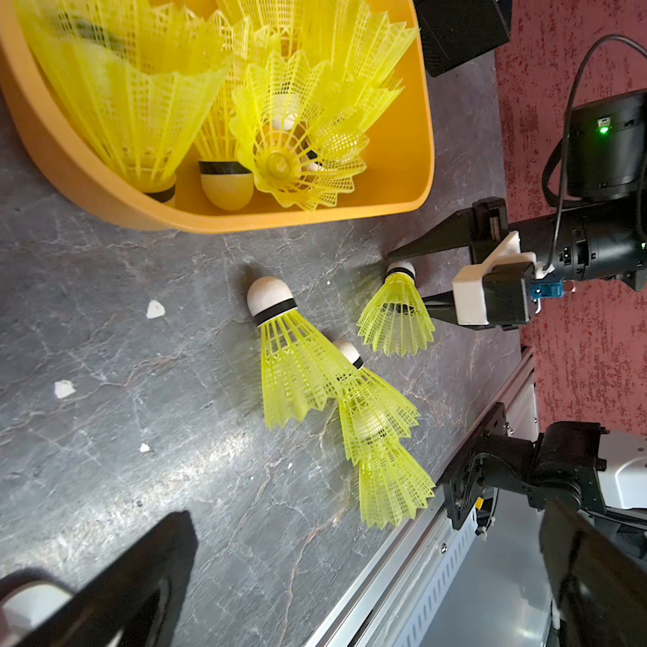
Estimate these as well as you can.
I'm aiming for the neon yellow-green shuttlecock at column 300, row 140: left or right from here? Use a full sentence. To line up with the neon yellow-green shuttlecock at column 300, row 140, the gripper must shift left.
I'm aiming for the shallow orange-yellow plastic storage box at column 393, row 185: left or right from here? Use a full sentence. To line up with the shallow orange-yellow plastic storage box at column 393, row 185, the gripper must shift right.
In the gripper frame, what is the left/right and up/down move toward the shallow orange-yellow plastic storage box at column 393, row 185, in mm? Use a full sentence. Aligning the claw with the shallow orange-yellow plastic storage box at column 393, row 185 in the gripper's own frame takes 20 mm to the right and 47 mm up.
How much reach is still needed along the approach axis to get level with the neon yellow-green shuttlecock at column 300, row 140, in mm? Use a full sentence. To be level with the neon yellow-green shuttlecock at column 300, row 140, the gripper must still advance 192 mm.
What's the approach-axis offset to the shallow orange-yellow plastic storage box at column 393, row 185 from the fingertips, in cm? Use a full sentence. The shallow orange-yellow plastic storage box at column 393, row 185 lies ahead of the gripper tips, along the gripper axis, by 24.3 cm.
